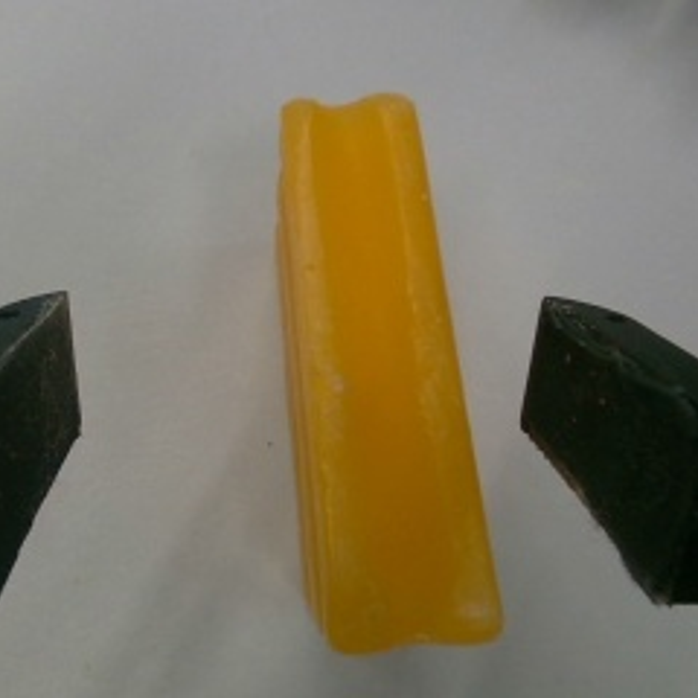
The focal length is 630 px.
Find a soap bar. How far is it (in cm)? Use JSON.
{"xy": [399, 583], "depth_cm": 10.7}
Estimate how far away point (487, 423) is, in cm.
18.5
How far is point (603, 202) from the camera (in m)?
0.205
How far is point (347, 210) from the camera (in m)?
0.128
